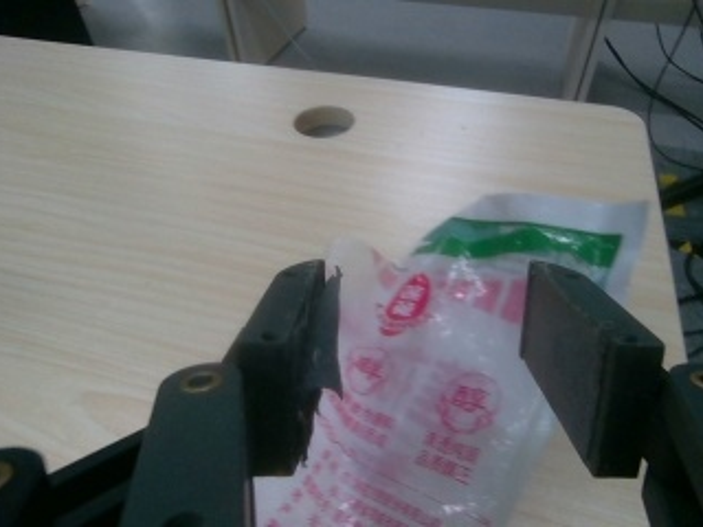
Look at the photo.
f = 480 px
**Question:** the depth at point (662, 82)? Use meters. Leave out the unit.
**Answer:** 1.605

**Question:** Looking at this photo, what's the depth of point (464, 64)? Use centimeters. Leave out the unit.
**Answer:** 192.3

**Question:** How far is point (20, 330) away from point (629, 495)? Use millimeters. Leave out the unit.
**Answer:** 305

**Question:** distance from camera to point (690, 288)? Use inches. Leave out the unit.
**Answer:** 37.8

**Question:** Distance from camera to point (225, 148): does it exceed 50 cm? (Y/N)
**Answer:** N.

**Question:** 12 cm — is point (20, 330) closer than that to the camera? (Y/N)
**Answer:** N.

